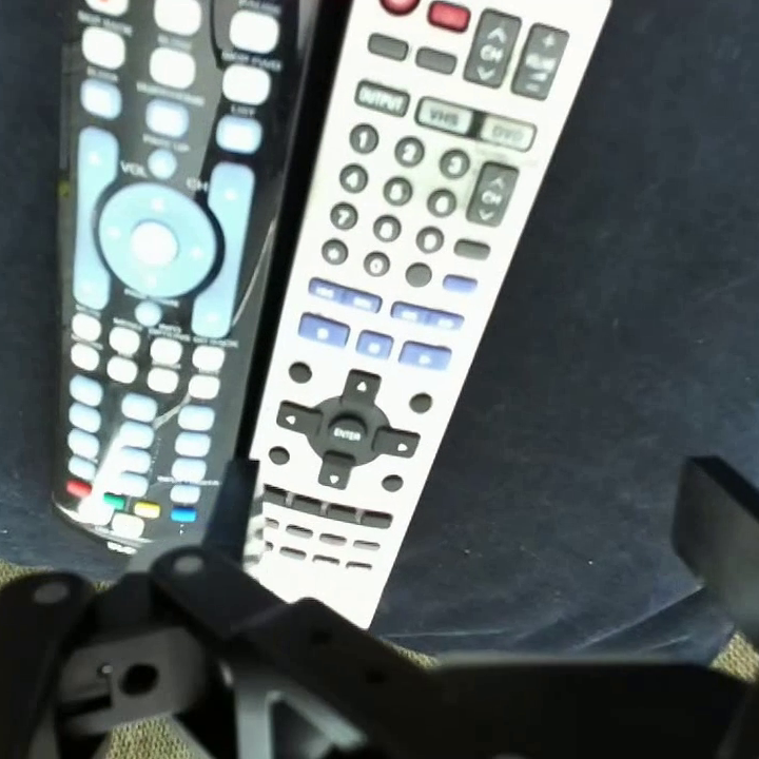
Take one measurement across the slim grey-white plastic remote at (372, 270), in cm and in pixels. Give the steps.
Actual span ≈ 5.1 cm
Edge pixels: (297, 241), (490, 316)
Apparent span = √((490 − 297)² + (316 − 241)²) = 207 px
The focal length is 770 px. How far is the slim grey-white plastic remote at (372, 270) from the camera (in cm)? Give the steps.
Depth = focal length × actual span / apparent span = 770 × 5.1 / 207 = 19.0 cm
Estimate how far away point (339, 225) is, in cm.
18.0
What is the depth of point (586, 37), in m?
0.158
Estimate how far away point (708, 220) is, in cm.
20.1
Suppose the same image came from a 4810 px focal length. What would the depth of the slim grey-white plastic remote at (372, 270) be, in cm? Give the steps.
Depth = focal length × actual span / apparent span = 4810 × 5.1 / 207 = 118.5 cm
